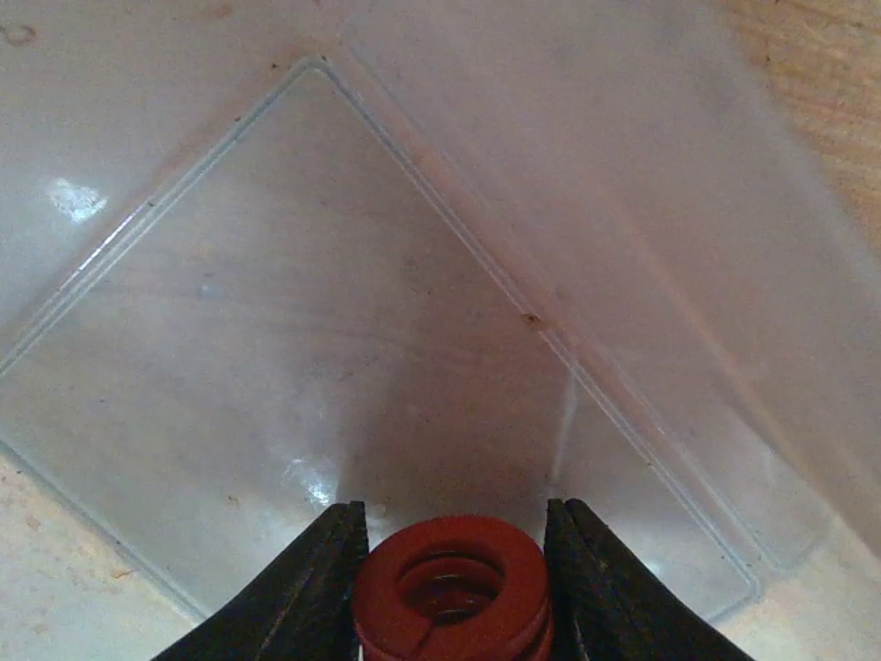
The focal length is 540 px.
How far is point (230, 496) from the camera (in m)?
0.098
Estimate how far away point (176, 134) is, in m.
0.080
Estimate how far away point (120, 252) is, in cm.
8.5
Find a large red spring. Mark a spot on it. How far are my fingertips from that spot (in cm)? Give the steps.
Where the fingertips would meet: at (453, 526), depth ≈ 9.5 cm
Large red spring: at (450, 588), depth ≈ 8.6 cm
Forward = object depth − fingertip depth = 8.6 − 9.5 = -0.9 cm
Right of the fingertips ≈ -0.1 cm
Down from the fingertips ≈ 0.7 cm
Distance = √(forward² + right² + down²) = √((-0.9)² + (-0.1)² + 0.7²) = 1.1 cm
